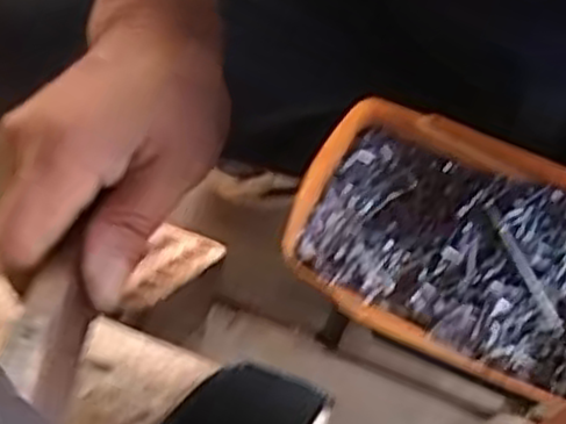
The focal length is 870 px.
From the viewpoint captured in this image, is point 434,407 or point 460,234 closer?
point 460,234

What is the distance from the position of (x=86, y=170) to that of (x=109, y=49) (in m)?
0.062

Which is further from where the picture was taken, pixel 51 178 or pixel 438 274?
pixel 438 274

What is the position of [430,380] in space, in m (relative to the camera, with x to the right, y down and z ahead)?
(0.151, 0.172, 0.883)

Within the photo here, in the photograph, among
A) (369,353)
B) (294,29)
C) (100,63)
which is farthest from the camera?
(369,353)

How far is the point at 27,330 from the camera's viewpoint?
0.951 feet

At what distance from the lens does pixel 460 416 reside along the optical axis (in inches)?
35.24

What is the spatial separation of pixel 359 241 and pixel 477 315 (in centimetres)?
8.1

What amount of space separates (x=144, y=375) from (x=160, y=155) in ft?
0.481

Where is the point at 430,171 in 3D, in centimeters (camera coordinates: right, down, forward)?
(9.1, -2.5, 52.7)

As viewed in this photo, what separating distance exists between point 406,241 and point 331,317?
402mm

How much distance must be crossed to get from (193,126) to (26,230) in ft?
0.249

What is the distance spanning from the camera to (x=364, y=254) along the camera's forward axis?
0.513 meters

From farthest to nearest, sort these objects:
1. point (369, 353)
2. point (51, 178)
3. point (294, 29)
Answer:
point (369, 353)
point (294, 29)
point (51, 178)

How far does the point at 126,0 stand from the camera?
37.3cm

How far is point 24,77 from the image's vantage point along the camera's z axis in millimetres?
527

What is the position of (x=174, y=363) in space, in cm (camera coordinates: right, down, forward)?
(-5.7, 8.0, 46.9)

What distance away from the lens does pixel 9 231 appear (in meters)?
0.321

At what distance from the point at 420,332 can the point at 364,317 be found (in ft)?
0.110

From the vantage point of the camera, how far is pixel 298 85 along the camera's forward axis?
57.9cm

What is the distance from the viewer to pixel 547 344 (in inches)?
19.27

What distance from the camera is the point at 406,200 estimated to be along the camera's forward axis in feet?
1.735

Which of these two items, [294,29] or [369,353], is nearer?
[294,29]
